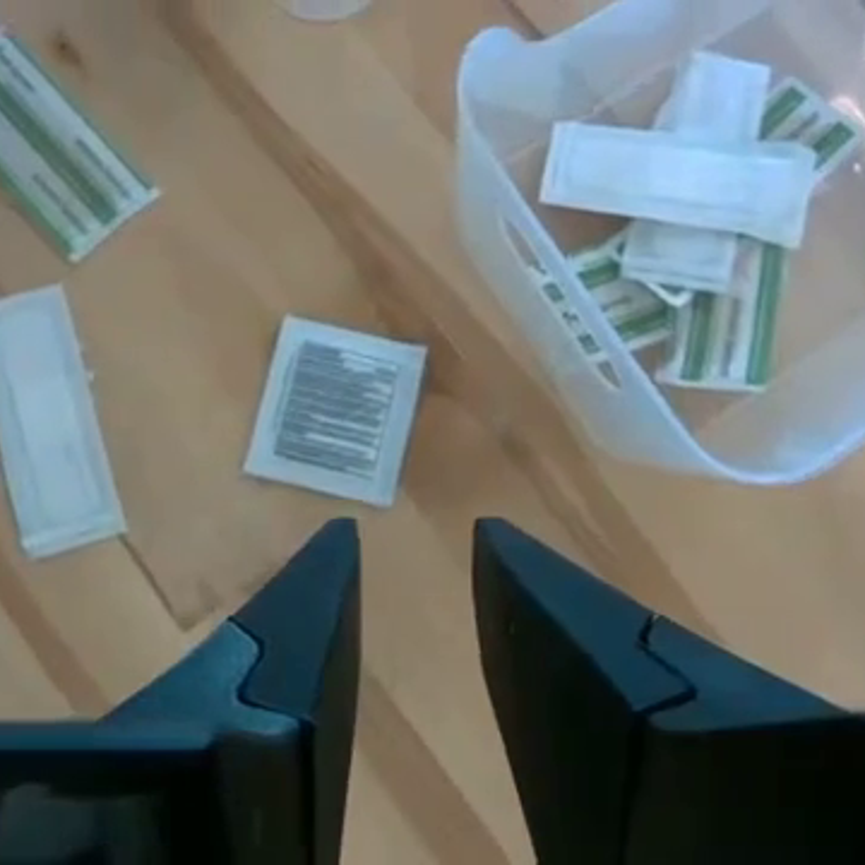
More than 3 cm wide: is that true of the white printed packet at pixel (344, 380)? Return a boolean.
True
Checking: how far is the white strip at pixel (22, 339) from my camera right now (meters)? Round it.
About 0.27 m
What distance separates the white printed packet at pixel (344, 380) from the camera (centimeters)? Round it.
About 27 cm
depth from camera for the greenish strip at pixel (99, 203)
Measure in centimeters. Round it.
About 28 cm
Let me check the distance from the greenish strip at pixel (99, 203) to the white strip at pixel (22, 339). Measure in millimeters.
About 55 mm
